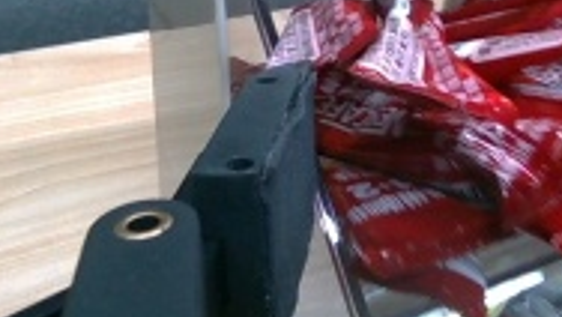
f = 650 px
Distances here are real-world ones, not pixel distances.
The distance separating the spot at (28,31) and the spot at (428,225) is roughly 149 cm.
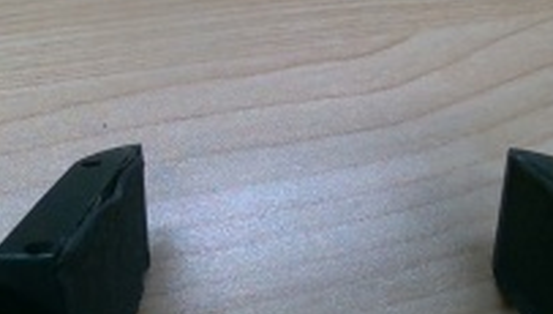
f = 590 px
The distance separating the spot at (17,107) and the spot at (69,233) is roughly 7 cm.
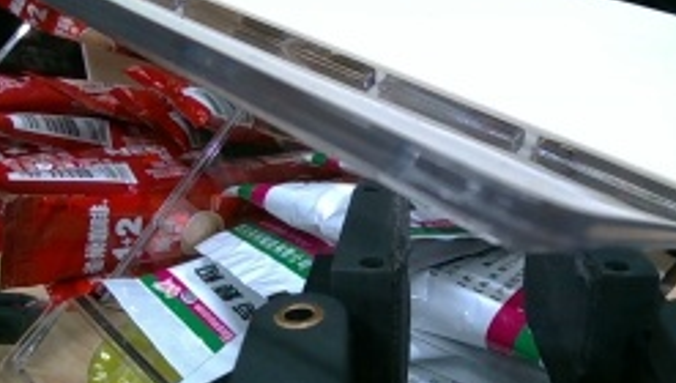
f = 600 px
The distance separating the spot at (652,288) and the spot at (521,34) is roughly 9 cm.
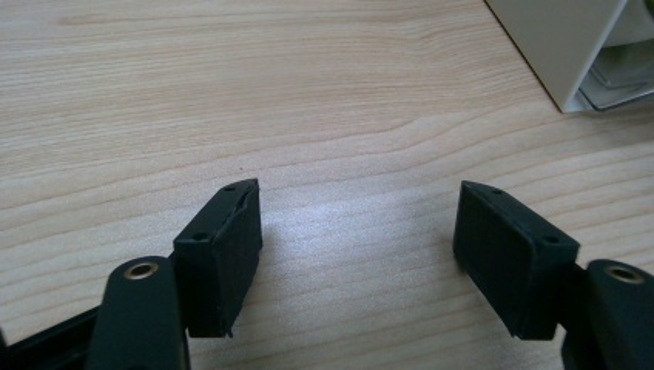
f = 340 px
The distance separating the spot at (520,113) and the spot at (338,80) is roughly 8 cm.
